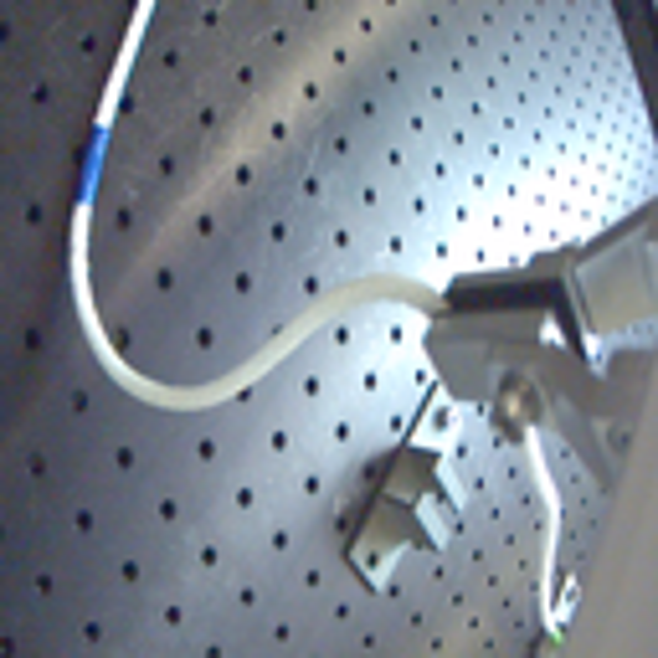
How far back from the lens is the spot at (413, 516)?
10.3 inches
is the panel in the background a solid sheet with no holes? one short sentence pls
No, it's perforated with lots of small round holes.
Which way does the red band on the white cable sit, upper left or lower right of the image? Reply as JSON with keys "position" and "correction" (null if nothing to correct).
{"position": "upper left", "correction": "the band is blue, not red"}
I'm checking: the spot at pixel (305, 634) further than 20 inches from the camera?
no
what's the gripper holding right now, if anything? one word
Nothing
